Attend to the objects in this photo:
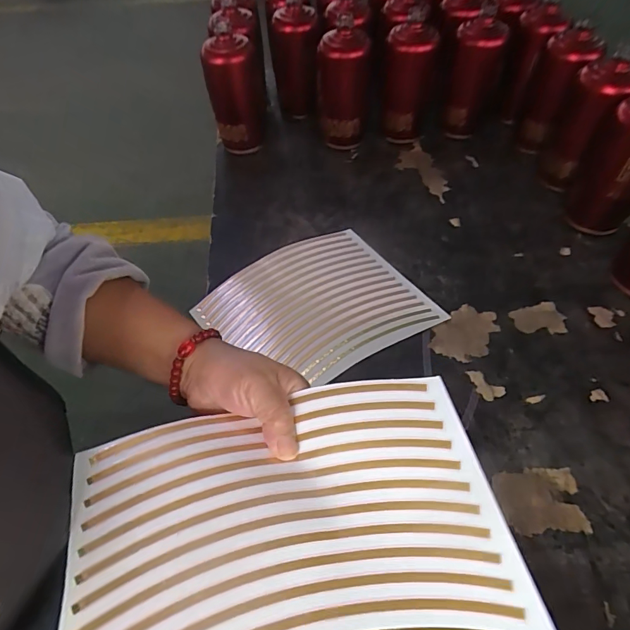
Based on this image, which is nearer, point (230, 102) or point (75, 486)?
point (75, 486)

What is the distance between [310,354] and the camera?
49.6 cm

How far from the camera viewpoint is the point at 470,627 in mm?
225

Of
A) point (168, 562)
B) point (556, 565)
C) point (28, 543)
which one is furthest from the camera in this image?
point (556, 565)

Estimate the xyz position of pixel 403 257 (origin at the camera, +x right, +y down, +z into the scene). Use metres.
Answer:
(0.122, -0.080, 0.574)

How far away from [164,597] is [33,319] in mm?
216

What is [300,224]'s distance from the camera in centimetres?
61.8

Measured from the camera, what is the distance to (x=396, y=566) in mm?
246

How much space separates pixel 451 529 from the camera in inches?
9.88

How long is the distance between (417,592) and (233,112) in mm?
703

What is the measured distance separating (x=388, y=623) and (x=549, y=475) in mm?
250

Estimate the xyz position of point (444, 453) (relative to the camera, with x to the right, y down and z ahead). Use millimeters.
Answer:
(84, 89, 269)

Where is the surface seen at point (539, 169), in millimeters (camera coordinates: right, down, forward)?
(363, -235, 672)

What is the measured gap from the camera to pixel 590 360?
0.472 meters

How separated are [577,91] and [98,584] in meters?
0.749

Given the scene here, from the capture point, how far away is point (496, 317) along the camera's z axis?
1.633 feet

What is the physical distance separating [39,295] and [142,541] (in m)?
0.190

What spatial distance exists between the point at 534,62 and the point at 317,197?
40.7 centimetres

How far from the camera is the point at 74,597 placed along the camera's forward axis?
221 millimetres

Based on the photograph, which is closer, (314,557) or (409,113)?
(314,557)

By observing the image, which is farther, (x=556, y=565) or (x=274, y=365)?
(x=556, y=565)

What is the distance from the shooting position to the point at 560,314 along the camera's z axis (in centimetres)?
50.4

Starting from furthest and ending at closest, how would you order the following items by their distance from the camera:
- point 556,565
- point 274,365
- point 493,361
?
point 493,361, point 556,565, point 274,365
